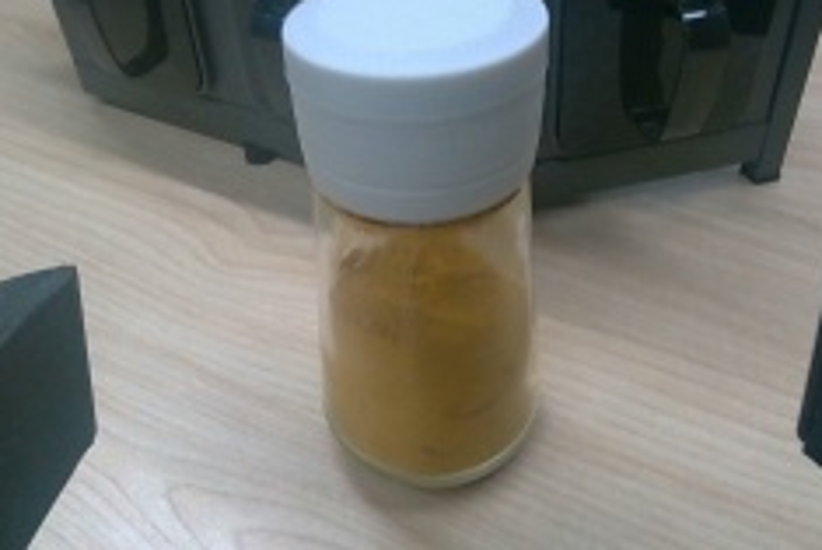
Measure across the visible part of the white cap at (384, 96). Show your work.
True size ≈ 5.5 cm
Endpoints: (292, 96), (543, 96)
Size in pixels = 543 - 292 = 251 px
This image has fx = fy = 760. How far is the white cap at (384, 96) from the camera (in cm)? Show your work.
Distance from the camera = focal length * true size / size in pixels = 760 * 5.5 / 251 = 16.7 cm
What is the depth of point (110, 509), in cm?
24.0
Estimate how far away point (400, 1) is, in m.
0.176
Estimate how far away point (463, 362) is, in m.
0.201
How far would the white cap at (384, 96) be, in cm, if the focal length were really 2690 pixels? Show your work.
Distance from the camera = focal length * true size / size in pixels = 2690 * 5.5 / 251 = 58.9 cm
